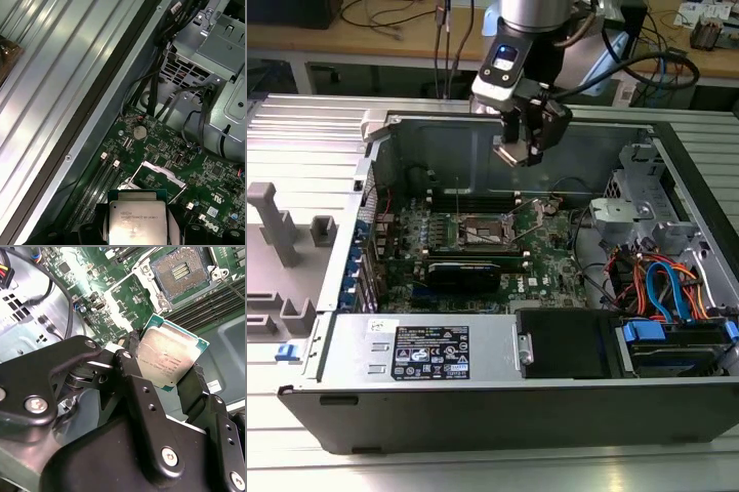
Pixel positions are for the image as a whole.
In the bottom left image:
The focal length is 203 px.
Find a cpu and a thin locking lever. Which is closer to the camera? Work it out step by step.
Cpu: at (168, 355), depth ≈ 14.6 cm
Thin locking lever: at (237, 291), depth ≈ 25.5 cm
Comparison: 14.6 < 25.5
Answer: cpu
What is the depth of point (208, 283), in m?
0.252
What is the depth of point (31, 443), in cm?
6.1
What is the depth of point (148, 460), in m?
0.061
